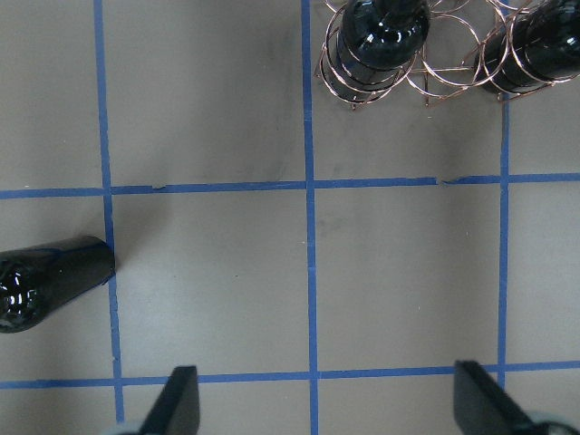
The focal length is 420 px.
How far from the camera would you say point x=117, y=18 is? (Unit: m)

It's about 0.491 m away.

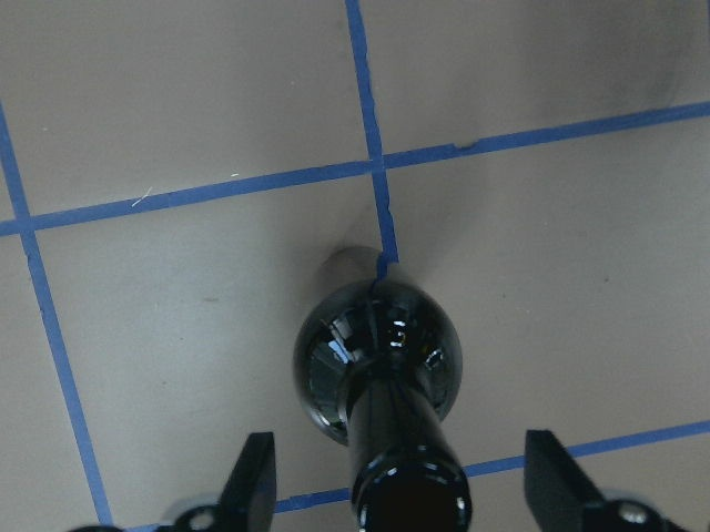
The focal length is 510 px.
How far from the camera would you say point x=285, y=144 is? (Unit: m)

It's about 0.347 m away.

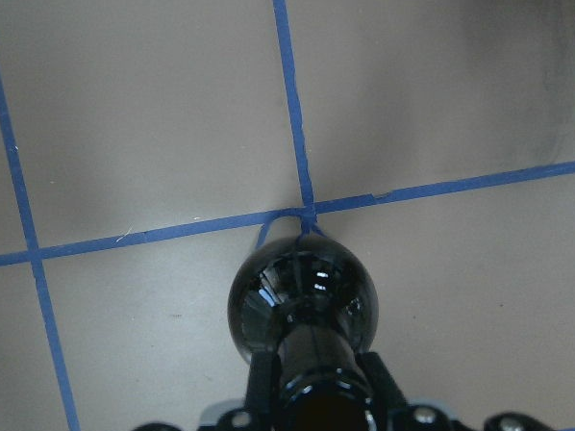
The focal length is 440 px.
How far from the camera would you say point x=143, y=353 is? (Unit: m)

It's about 0.397 m away.

